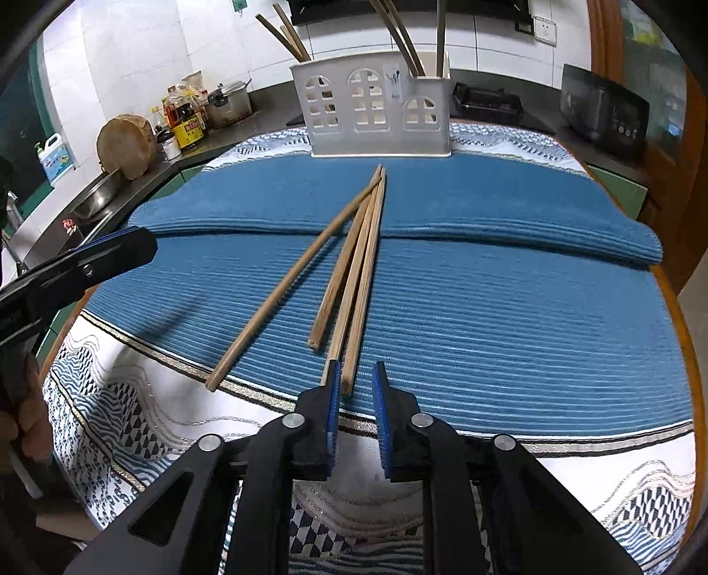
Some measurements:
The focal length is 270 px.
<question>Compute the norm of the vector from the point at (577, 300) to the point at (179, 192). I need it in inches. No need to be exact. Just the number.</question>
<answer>21</answer>
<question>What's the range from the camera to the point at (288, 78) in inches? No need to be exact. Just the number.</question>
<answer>34</answer>
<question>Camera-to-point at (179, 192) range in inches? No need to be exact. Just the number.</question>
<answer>15</answer>
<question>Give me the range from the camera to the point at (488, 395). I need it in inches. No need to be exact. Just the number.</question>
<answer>5</answer>
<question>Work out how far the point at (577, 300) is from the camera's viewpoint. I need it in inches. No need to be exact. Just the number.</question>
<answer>6</answer>
